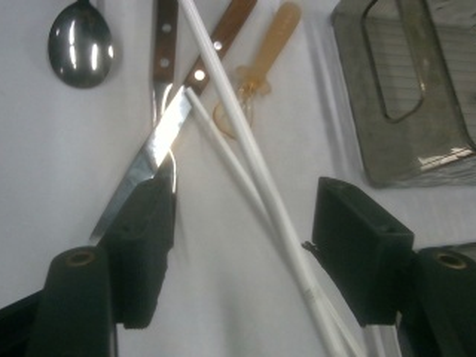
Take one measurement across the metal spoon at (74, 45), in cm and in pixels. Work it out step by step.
Physical span ≈ 3.7 cm
Opposite edges: (47, 51), (110, 38)
Span in pixels = √((110 − 47)² + (51 − 38)²) = 64 px
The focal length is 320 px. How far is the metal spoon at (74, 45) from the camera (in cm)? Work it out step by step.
Depth = focal length × physical span ÷ span in pixels = 320 × 3.7 ÷ 64 = 18.5 cm
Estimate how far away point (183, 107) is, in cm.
20.3
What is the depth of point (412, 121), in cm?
18.5
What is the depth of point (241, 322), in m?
0.181
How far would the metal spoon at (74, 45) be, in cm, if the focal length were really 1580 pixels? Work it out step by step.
Depth = focal length × physical span ÷ span in pixels = 1580 × 3.7 ÷ 64 = 91.3 cm
